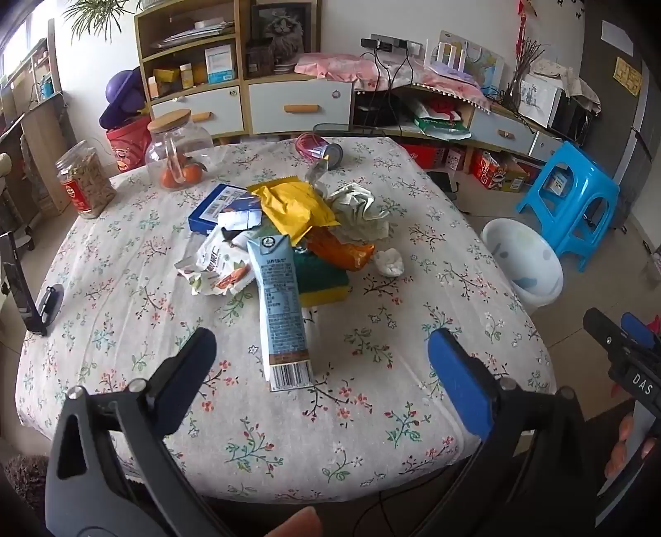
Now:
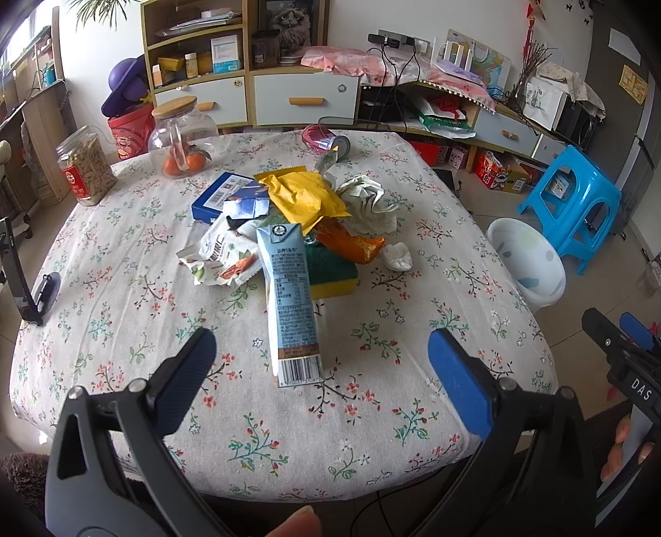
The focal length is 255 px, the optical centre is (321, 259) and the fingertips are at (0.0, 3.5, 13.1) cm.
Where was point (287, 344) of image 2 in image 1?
[278, 351]
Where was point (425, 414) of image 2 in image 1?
[418, 417]
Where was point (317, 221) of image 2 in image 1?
[307, 230]
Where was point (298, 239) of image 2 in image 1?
[286, 250]
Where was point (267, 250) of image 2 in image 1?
[257, 262]
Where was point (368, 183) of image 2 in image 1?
[358, 191]
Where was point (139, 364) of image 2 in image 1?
[140, 372]
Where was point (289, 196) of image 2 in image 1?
[280, 207]
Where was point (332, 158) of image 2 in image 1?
[323, 167]
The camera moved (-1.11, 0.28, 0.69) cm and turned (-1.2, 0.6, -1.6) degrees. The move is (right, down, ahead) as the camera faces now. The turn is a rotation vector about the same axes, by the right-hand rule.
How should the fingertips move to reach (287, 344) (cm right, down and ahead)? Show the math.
Match in image 1: (278, 351)
Lens distortion: too large to triangulate
Depth ≈ 16.1 cm
Right of the camera ≈ -2.2 cm
Down from the camera ≈ 5.6 cm
From the fingertips = (right, down, depth) - fingertips = (-2.2, 5.6, 16.1) - (0.0, 3.5, 13.1) = (-2.2, 2.1, 3.0) cm
Between the fingers? no
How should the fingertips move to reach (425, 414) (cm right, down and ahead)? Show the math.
Match in image 1: (418, 417)
Lens distortion: too large to triangulate
Depth ≈ 17.5 cm
Right of the camera ≈ 9.0 cm
Down from the camera ≈ 13.3 cm
From the fingertips = (right, down, depth) - fingertips = (9.0, 13.3, 17.5) - (0.0, 3.5, 13.1) = (9.0, 9.8, 4.4) cm
Between the fingers? no
